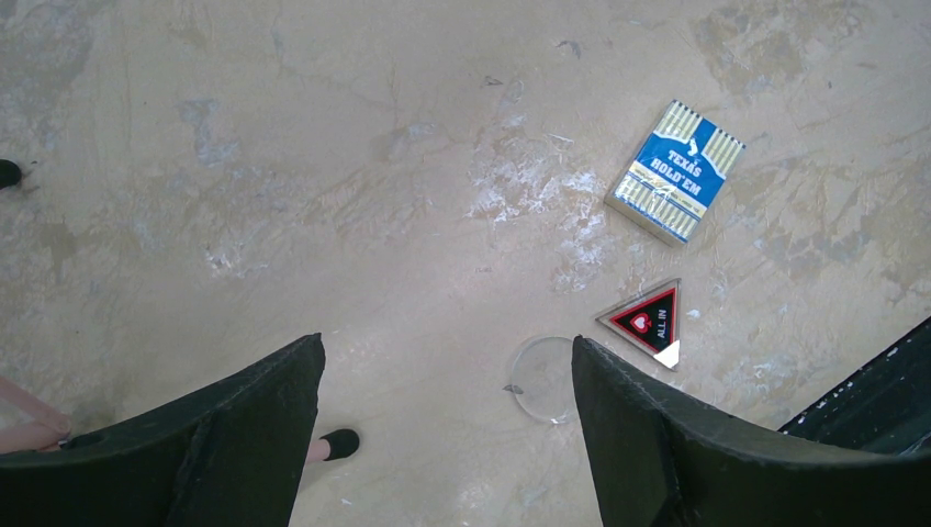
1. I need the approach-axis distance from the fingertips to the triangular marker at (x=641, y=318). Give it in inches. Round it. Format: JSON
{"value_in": 5}
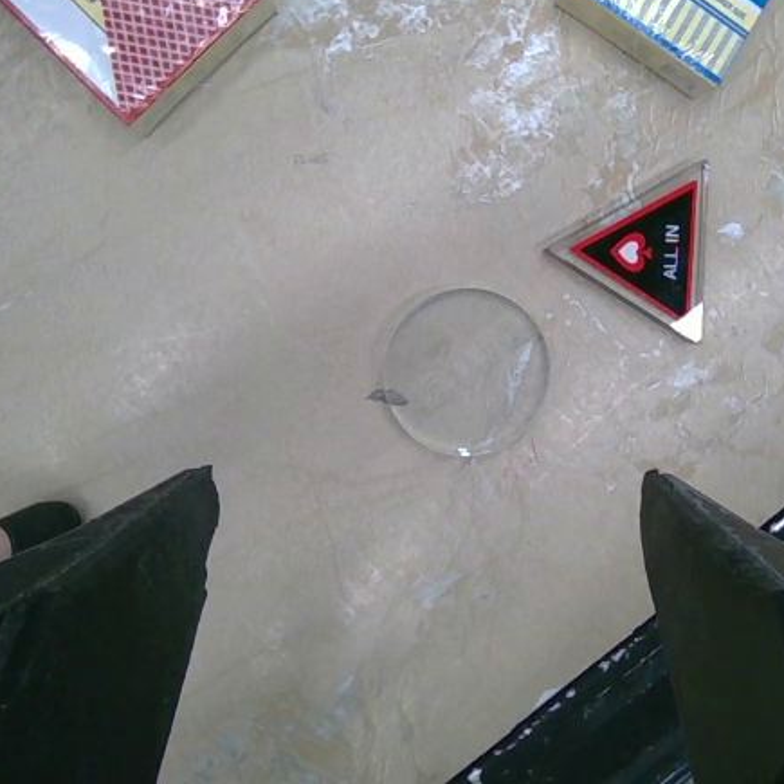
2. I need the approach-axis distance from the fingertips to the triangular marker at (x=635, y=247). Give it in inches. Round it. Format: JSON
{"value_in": 6}
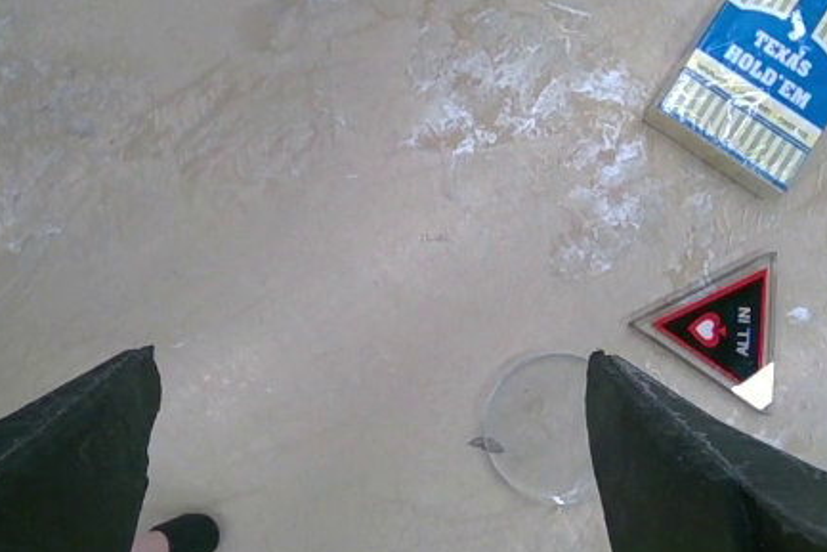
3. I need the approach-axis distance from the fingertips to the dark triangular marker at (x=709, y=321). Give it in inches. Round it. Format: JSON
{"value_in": 5}
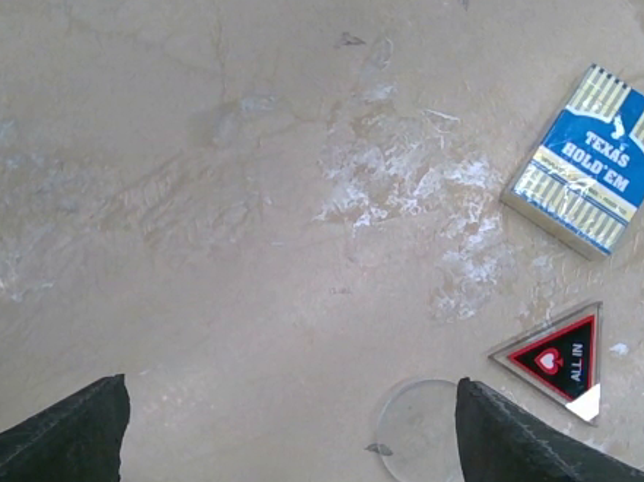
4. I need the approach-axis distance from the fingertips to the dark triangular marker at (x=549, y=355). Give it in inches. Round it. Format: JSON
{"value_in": 5}
